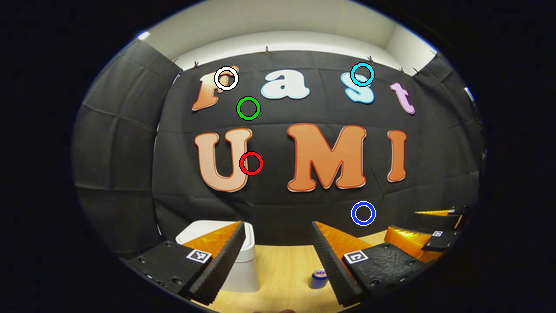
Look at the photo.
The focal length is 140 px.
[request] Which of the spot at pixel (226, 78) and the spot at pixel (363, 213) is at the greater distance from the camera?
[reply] the spot at pixel (226, 78)
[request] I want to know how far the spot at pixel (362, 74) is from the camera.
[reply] 59.6 cm
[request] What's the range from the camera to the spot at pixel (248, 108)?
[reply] 64.1 cm
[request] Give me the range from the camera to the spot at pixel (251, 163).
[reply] 61.0 cm
